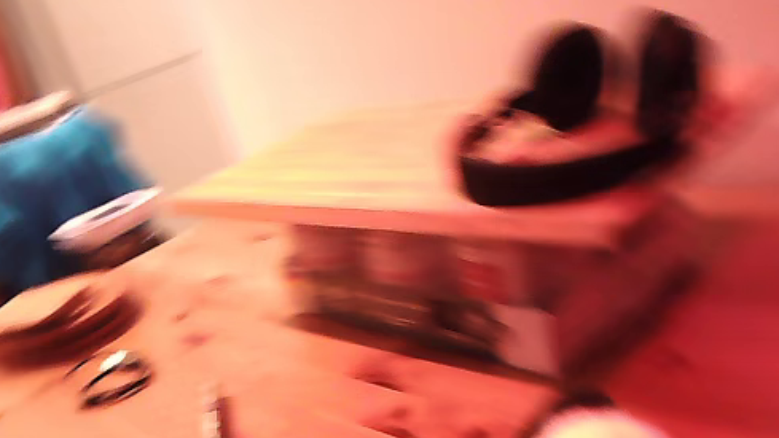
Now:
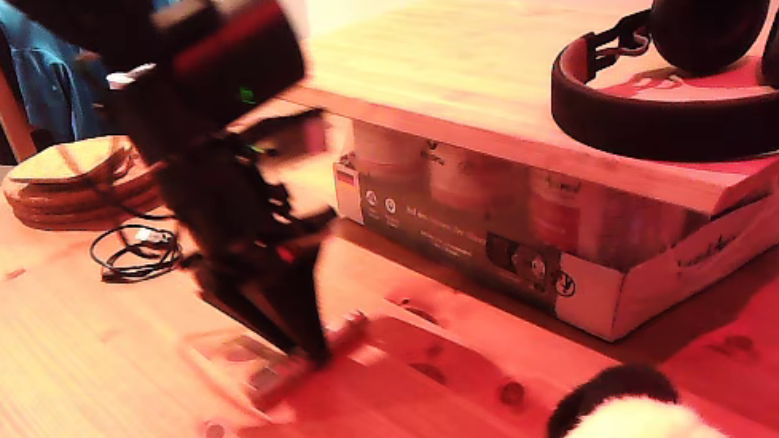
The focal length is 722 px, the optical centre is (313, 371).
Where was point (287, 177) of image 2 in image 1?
[242, 284]
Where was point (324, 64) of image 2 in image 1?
[254, 181]
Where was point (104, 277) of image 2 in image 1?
[82, 405]
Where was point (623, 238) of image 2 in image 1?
[545, 283]
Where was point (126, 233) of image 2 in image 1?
[98, 361]
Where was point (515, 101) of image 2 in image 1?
[423, 183]
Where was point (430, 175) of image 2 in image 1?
[366, 260]
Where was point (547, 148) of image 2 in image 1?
[457, 218]
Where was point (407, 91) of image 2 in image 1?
[331, 191]
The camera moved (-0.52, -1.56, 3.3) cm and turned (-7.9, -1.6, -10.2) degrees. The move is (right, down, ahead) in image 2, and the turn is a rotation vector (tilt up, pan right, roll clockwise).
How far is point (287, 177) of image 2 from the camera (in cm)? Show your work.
Match in image 1: (242, 284)
Lens distortion: small
Without the rotation = (242, 284) rotated by (7.9, 1.6, 10.2) degrees = (286, 172)
Parallax in y = 172 − 177 = -5 px, too small to triangulate
Depth ≈ 80.4 cm
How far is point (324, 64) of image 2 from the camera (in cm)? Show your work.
Match in image 1: (254, 181)
Lens distortion: small
Without the rotation = (254, 181) rotated by (7.9, 1.6, 10.2) degrees = (317, 65)
Parallax in x = 317 − 324 = -7 px, too small to triangulate
Depth ≈ 63.0 cm
